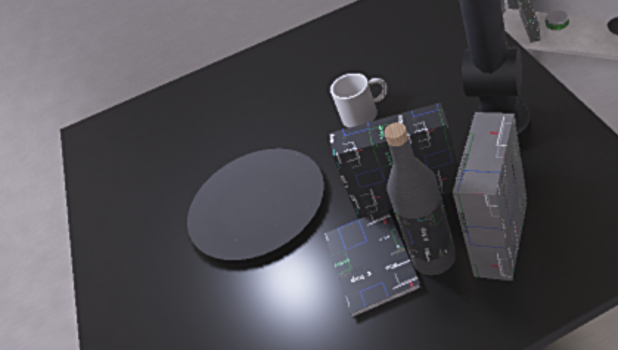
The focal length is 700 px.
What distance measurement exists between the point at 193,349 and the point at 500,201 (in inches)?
22.19

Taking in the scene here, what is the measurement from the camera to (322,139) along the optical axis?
4.798 feet

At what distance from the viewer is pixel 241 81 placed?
1.682 m

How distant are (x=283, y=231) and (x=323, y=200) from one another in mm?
97

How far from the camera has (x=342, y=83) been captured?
145.5cm

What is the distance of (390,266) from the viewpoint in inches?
46.52

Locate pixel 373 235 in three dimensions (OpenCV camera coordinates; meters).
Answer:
(0.113, 0.105, 1.236)

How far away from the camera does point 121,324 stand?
51.25 inches

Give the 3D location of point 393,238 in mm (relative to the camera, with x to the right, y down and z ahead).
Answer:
(145, 109, 1218)

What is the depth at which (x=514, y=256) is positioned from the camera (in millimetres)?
1106

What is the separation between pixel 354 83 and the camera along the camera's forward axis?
1459mm

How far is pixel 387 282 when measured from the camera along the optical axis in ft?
3.814

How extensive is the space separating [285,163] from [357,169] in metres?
0.265

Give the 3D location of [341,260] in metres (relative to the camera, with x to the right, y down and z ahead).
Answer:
(0.057, 0.145, 1.222)

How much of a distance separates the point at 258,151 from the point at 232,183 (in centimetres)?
8.5

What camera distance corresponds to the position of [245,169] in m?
1.455
